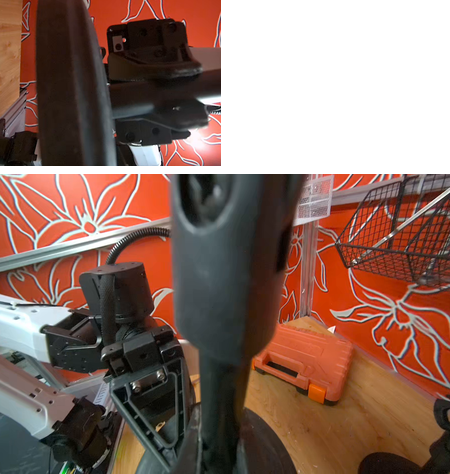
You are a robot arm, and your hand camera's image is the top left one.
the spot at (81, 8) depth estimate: 7.0 cm
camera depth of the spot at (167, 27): 17.1 cm
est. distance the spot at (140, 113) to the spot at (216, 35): 82.7 cm
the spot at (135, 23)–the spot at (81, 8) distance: 11.6 cm
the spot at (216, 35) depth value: 80.6 cm
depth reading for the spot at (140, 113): 11.1 cm
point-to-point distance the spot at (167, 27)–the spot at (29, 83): 75.3 cm
